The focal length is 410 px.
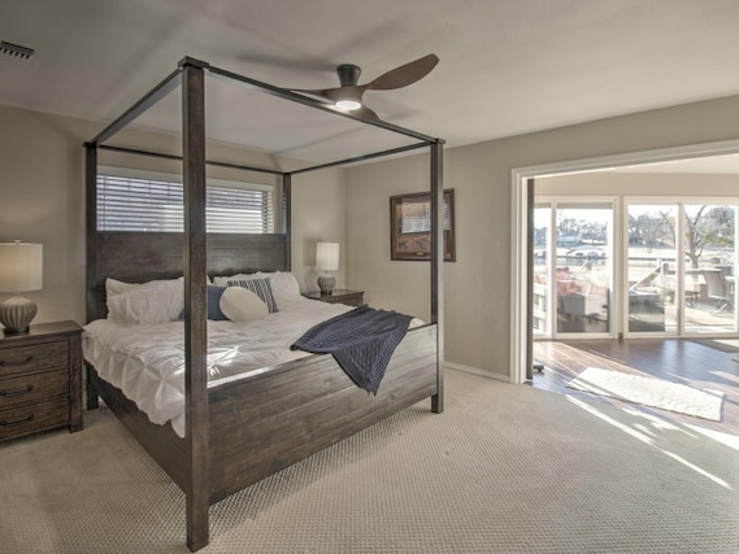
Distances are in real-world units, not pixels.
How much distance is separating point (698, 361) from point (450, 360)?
2.86 meters

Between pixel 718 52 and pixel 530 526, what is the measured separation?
268 centimetres

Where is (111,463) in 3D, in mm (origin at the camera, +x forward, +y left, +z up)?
(2561, 1595, -1154)

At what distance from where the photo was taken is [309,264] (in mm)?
5099

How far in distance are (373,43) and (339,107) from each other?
1.36 ft

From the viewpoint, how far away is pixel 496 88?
2780mm

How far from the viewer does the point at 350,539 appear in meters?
1.92

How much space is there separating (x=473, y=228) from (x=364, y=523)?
3.10m

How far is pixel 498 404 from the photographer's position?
353 centimetres

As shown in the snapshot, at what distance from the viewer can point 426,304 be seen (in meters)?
4.82

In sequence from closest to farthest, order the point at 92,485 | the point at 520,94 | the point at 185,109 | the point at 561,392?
the point at 185,109 → the point at 92,485 → the point at 520,94 → the point at 561,392

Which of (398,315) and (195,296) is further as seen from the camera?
(398,315)

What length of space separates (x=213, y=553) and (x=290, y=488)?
546mm

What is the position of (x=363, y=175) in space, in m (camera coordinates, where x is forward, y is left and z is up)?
(5.34, 0.08, 1.30)

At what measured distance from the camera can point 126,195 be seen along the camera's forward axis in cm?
364

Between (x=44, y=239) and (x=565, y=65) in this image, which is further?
(x=44, y=239)

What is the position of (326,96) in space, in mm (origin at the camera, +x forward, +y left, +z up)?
(2364, 244, 1029)

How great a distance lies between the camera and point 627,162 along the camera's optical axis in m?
3.31

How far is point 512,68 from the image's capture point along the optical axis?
2454 millimetres

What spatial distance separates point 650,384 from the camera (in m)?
3.98

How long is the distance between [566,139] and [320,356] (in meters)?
2.90

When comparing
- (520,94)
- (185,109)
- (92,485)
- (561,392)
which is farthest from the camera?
(561,392)

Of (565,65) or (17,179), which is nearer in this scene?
(565,65)
